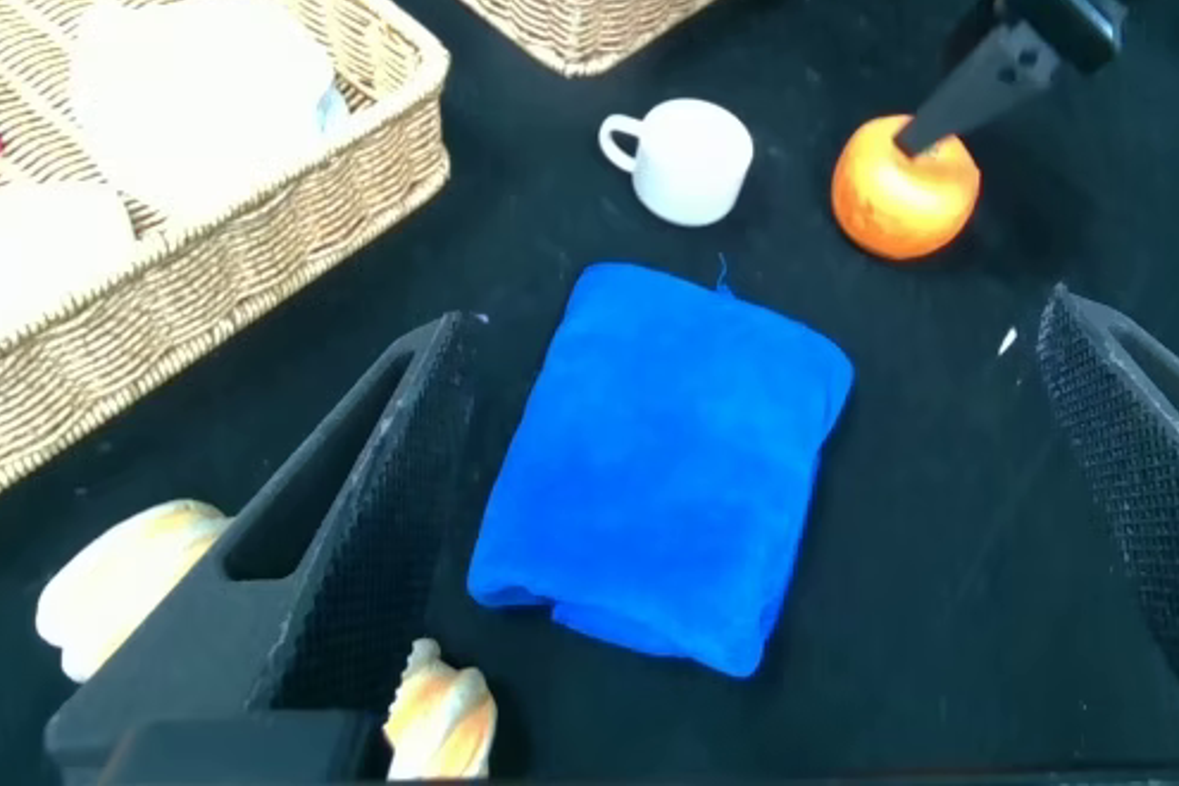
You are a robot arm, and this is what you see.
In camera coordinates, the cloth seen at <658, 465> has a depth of 288 millimeters.
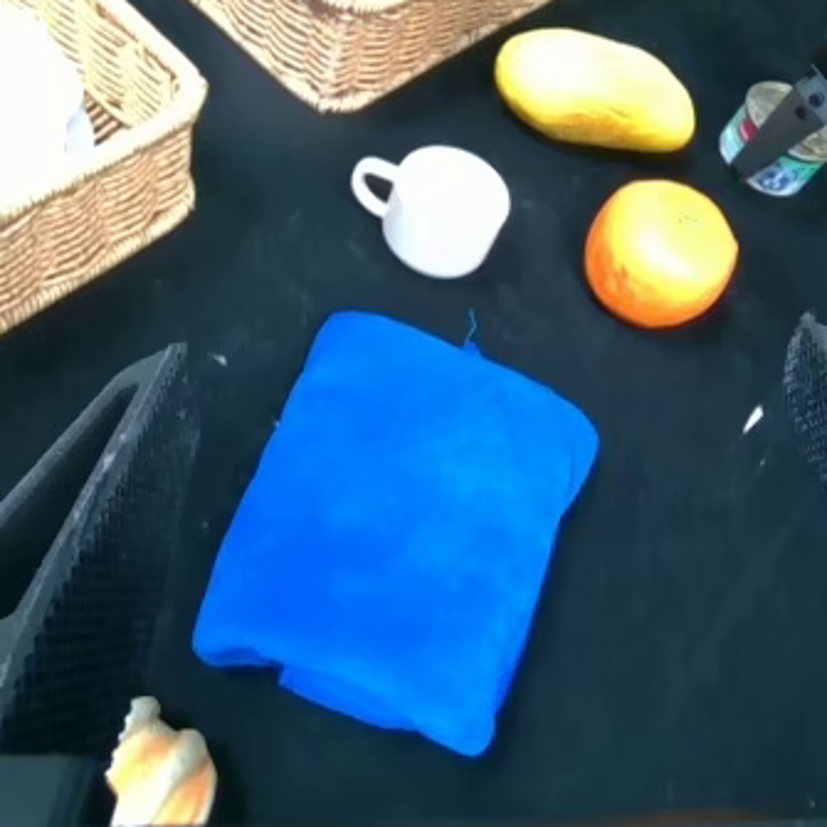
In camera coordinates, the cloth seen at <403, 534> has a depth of 288 millimeters.
